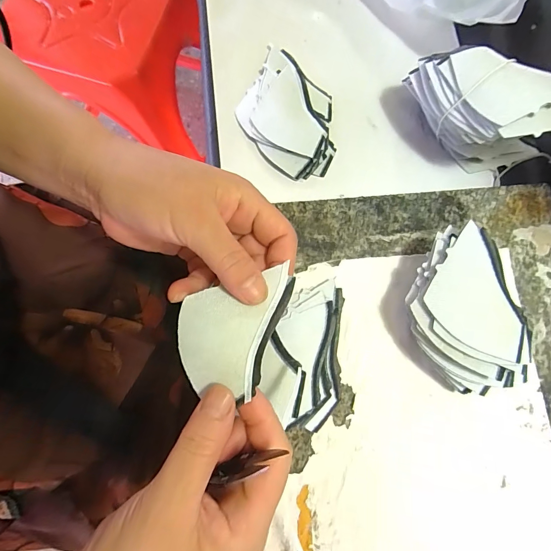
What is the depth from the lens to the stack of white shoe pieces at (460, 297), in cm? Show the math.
Edge pixels: (448, 226), (511, 387)
Physical size across the line of sight ≈ 12.8 cm
Size in the image = sqrt((511 - 448)^2 + (387 - 226)^2) = 173 px
Focal length ≈ 350 px
Distance from the camera = focal length * physical size / size in the image = 350 * 12.8 / 173 = 25.9 cm
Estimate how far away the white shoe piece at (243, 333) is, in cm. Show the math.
Edge pixels: (287, 261), (236, 403)
Physical size across the line of sight ≈ 8.8 cm
Size in the image = sqrt((287 - 236)^2 + (403 - 261)^2) = 151 px
Distance from the camera = focal length * physical size / size in the image = 350 * 8.8 / 151 = 20.4 cm
